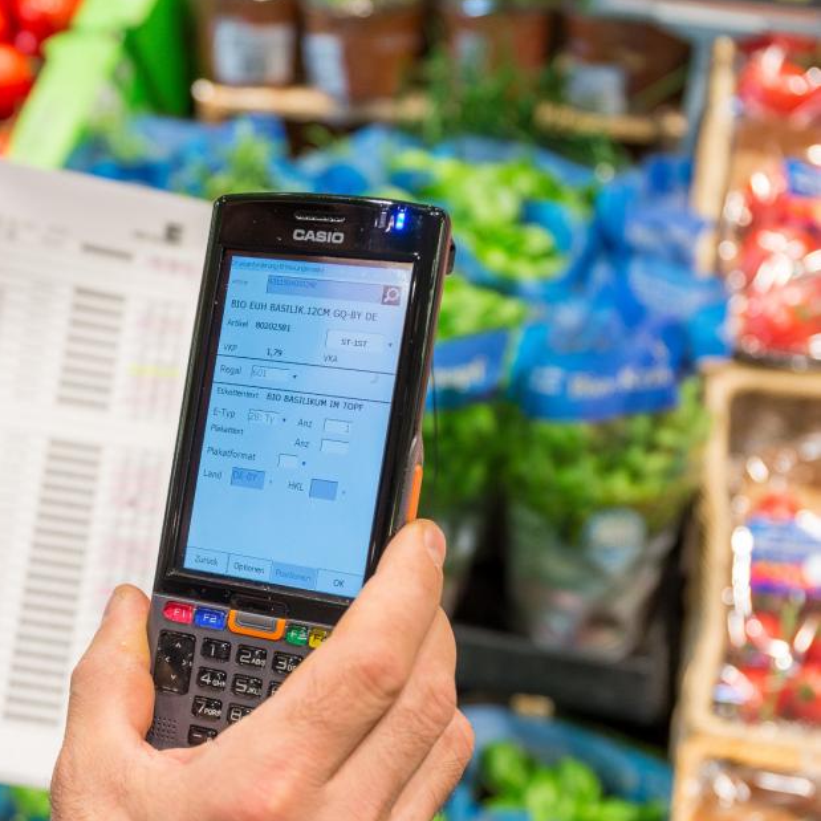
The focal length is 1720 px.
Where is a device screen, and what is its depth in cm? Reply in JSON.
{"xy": [296, 419], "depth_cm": 47.5}
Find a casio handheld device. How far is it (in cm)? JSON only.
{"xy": [288, 442], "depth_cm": 47.5}
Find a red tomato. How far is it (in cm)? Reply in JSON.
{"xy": [0, 80], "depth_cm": 98.0}
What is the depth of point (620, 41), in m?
0.97
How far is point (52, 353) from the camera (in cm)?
54.7
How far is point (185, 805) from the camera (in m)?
0.41
